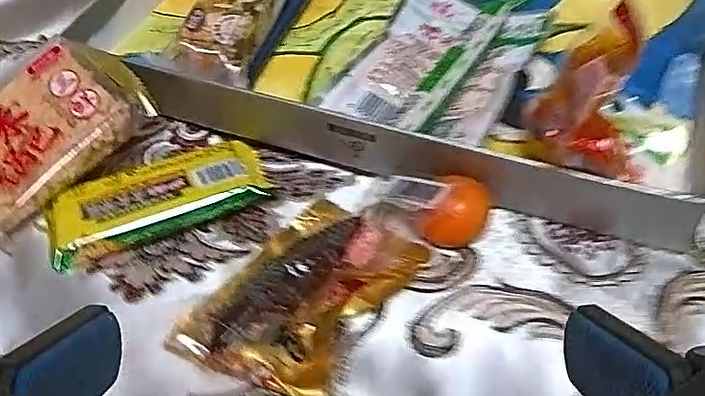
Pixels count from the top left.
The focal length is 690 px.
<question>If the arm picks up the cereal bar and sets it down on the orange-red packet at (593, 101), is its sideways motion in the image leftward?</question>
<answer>No</answer>
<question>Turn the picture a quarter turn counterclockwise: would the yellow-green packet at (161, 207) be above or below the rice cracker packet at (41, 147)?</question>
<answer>Above</answer>
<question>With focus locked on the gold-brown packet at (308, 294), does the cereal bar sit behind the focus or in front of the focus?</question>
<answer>Behind the focus</answer>
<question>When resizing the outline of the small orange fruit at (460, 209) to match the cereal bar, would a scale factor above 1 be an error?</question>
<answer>No</answer>
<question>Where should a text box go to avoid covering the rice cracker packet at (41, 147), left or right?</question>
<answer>Right</answer>
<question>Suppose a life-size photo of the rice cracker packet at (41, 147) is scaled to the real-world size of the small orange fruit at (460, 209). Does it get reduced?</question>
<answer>Yes</answer>
